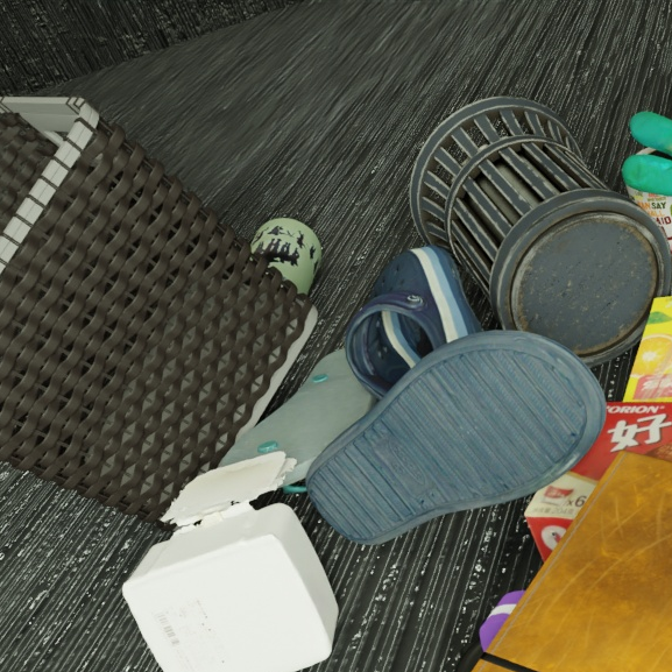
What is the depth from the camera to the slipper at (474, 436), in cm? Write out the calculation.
Edge pixels: (314, 505), (590, 369)
True size across the view: about 19.7 cm
Size in the image = sqrt((590 - 314)^2 + (505 - 369)^2) = 308 px
Focal length: about 1070 px
Distance from the camera = focal length * true size / size in the image = 1070 * 19.7 / 308 = 68.4 cm
